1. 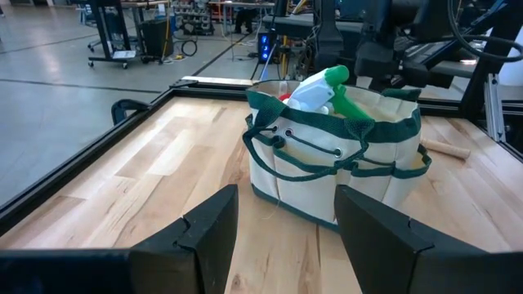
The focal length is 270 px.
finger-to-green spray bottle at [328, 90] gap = 163 millimeters
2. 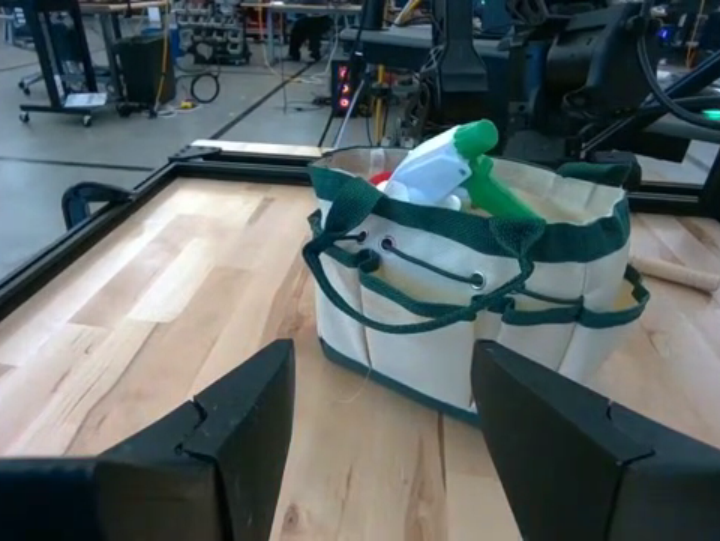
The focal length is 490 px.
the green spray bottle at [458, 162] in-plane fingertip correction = 52 millimeters right / 22 millimeters up
